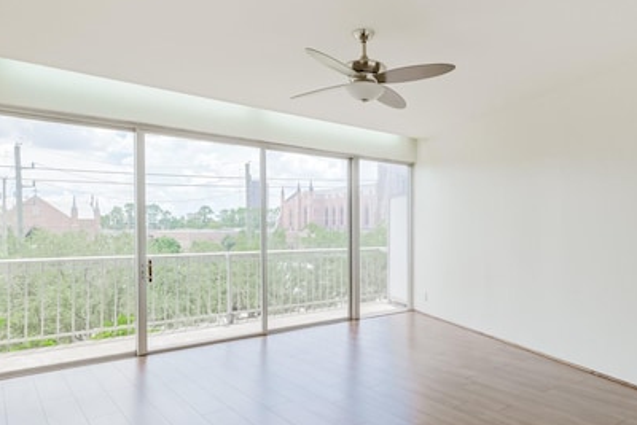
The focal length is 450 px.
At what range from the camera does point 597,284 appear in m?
3.57

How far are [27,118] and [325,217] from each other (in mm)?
3150

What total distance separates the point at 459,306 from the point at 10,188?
4654mm

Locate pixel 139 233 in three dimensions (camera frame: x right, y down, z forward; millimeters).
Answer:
(-1642, 197, 4394)

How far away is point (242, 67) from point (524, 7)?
2.07 m

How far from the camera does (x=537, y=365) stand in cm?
382

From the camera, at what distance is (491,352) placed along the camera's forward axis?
4.23 meters

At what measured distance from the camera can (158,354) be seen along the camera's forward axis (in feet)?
14.5

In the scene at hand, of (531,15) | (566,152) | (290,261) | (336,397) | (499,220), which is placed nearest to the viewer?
(531,15)

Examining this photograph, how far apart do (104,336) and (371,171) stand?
3.62 metres

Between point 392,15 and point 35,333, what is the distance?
4390mm

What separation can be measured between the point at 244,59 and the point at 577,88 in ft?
9.36

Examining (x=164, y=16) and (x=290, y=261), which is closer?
(x=164, y=16)

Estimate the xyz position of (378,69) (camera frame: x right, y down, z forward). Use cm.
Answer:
(38, -89, 278)

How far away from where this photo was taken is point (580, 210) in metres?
3.73

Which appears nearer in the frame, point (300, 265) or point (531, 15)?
point (531, 15)

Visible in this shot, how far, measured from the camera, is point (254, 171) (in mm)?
5125

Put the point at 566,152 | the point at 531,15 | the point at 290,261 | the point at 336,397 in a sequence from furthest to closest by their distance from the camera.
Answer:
the point at 290,261, the point at 566,152, the point at 336,397, the point at 531,15

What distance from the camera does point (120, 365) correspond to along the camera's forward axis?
413cm

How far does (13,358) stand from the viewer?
4419 millimetres

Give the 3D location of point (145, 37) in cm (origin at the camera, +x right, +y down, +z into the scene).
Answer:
(-111, -114, 309)

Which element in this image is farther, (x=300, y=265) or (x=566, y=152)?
(x=300, y=265)

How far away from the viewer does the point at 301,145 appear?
17.3ft
